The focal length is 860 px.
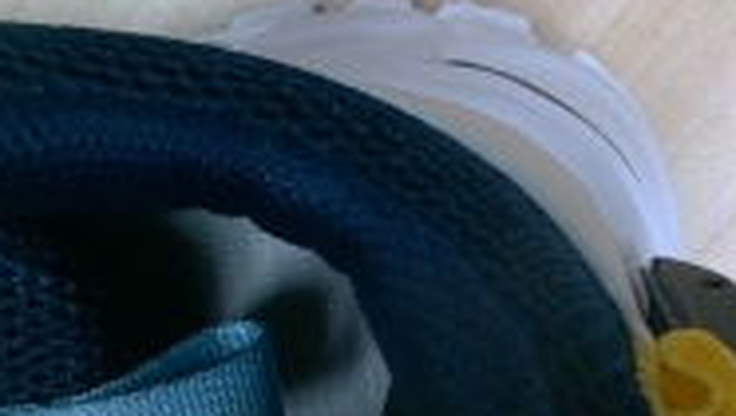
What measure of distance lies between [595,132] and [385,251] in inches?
2.36

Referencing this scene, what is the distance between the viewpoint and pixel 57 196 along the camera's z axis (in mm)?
79

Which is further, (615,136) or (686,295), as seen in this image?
(615,136)

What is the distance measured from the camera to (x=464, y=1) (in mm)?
137

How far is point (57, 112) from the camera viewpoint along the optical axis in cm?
7.7

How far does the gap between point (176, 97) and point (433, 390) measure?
3.3 cm

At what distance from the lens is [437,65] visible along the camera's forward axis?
118 millimetres

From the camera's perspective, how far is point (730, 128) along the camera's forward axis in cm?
14.6

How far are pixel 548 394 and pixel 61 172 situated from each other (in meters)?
0.04

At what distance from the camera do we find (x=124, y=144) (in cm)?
7.7

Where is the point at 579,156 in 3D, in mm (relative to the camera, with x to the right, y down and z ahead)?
(29, -7, 115)

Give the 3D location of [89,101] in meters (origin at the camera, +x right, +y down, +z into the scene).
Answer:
(-0.023, -0.009, 0.077)

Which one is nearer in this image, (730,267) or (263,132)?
(263,132)

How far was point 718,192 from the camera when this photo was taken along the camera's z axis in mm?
148

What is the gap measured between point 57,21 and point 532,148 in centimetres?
7.7

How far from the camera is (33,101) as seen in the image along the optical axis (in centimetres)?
7.7

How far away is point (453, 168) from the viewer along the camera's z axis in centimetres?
7.7

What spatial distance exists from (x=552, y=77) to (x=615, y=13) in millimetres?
27

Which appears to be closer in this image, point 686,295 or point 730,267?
point 686,295

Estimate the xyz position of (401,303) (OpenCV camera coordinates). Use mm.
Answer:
(3, 8, 72)

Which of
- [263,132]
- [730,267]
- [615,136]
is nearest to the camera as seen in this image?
[263,132]

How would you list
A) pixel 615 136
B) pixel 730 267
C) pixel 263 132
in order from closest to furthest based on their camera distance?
pixel 263 132 < pixel 615 136 < pixel 730 267
